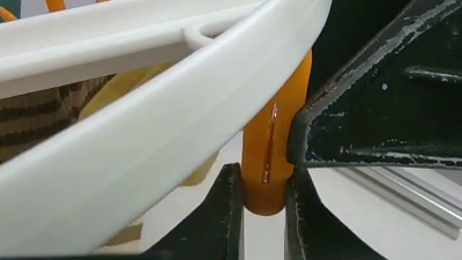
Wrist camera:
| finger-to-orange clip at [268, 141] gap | 1.3 in. |
